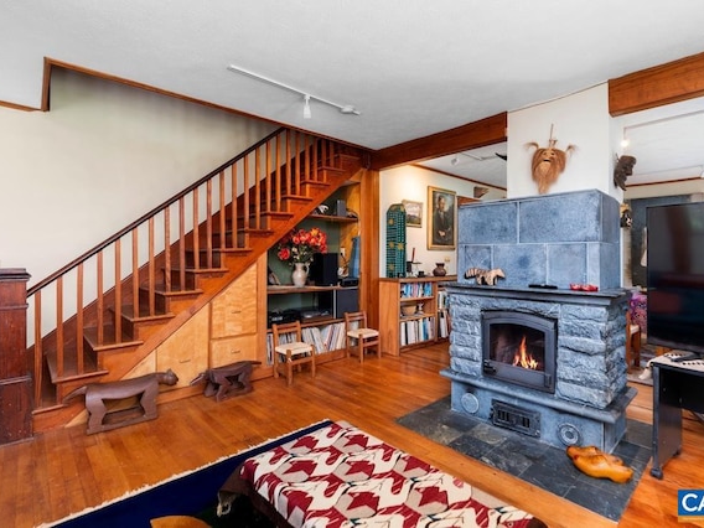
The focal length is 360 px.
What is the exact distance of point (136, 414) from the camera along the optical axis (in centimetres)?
289

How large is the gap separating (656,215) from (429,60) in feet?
5.66

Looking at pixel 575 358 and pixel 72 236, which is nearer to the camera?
pixel 575 358

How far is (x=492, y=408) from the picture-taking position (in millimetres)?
2725

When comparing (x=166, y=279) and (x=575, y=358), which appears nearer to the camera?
(x=575, y=358)

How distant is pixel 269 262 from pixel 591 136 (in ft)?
11.2

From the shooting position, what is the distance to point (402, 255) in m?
4.81

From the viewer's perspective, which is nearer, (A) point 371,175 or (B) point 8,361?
(B) point 8,361

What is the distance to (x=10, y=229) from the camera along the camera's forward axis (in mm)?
3171

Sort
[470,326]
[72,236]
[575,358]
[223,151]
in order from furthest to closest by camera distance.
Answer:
[223,151], [72,236], [470,326], [575,358]

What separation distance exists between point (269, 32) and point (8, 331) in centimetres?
260

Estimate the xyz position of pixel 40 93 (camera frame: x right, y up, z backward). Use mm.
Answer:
(-2515, 1376, -2953)

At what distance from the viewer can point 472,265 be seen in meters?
3.01

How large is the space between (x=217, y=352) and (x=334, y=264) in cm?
160

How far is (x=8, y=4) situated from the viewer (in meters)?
1.92

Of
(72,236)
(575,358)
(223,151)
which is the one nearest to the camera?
(575,358)

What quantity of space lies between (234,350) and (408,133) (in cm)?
288

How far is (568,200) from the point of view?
2.45m

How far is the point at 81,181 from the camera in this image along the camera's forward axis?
3470 millimetres

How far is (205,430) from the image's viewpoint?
104 inches

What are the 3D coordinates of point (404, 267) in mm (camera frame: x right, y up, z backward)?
(720, -43, -4847)

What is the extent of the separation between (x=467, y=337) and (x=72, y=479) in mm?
2759

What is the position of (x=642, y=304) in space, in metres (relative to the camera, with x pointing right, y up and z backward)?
(3.90, -0.54, -4.70)
